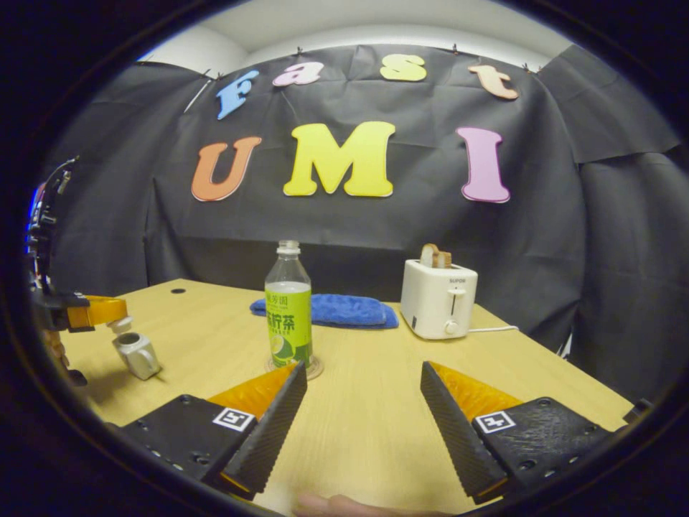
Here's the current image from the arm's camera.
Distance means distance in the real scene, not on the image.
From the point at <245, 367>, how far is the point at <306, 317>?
Estimated: 5.9 inches.

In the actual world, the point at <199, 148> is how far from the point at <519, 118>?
~54.5 inches

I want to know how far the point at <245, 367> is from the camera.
Somewhere near 11.6 inches.

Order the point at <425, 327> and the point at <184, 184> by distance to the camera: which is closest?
Closer: the point at <425, 327>

